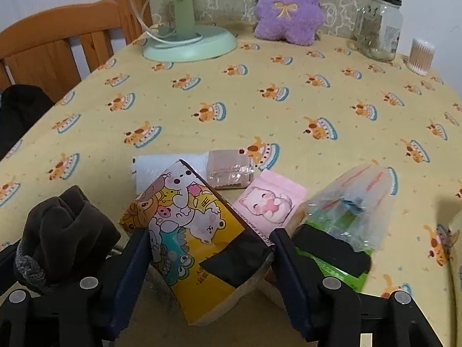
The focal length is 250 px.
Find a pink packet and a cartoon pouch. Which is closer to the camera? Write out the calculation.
Pink packet: pixel (272, 199), depth ~ 17.3 cm
Cartoon pouch: pixel (211, 259), depth ~ 10.0 cm
Compare the depths: 10.0 < 17.3
Closer: cartoon pouch
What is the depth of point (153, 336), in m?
0.120
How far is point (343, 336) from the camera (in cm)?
4.9
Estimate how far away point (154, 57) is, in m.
0.394
